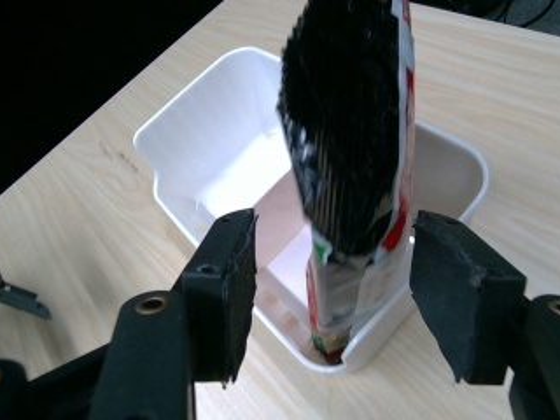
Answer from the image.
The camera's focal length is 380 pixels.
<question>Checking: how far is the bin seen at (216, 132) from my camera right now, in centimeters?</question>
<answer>34.3</answer>
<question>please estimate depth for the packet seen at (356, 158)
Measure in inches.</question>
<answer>3.1</answer>
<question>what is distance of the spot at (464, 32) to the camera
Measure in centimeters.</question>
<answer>35.7</answer>
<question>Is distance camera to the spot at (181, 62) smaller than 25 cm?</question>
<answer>No</answer>
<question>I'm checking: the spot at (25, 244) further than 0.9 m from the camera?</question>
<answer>No</answer>
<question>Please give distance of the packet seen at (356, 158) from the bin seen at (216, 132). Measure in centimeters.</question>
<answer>27.9</answer>
